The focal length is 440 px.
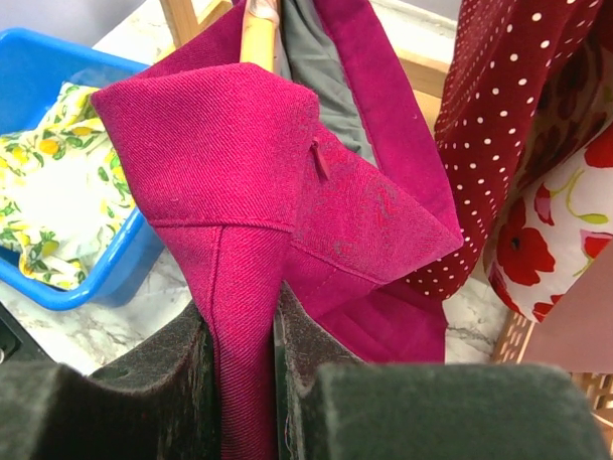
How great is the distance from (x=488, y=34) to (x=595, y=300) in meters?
0.231

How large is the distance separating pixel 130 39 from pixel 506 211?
2.301ft

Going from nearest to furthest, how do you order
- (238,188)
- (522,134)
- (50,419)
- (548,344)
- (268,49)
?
(50,419) < (238,188) < (268,49) < (522,134) < (548,344)

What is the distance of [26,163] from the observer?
0.481 m

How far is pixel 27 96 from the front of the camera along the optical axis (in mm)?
647

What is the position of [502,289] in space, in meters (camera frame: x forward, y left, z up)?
(0.350, -0.150, -0.046)

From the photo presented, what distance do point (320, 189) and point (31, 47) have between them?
0.653 m

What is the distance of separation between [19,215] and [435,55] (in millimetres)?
608

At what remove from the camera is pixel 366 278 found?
0.595 ft

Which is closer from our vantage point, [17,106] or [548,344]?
[548,344]

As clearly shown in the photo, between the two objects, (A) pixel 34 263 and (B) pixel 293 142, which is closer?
(B) pixel 293 142

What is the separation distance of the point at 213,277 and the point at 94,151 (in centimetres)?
46.1

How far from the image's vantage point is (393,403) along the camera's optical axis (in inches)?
1.30

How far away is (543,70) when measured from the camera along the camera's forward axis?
0.675ft

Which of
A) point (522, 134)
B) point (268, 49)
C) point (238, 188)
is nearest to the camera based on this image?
point (238, 188)

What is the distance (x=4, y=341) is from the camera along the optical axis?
1.675ft

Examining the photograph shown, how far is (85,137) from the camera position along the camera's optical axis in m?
0.479

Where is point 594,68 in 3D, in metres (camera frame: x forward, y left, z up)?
(0.246, -0.152, 0.086)

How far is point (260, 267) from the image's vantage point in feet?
0.332

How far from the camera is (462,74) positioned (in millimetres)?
272

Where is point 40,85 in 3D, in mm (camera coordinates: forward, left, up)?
(650, 420, 230)

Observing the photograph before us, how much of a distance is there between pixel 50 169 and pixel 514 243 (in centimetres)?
48.3

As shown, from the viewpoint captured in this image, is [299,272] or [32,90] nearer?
[299,272]
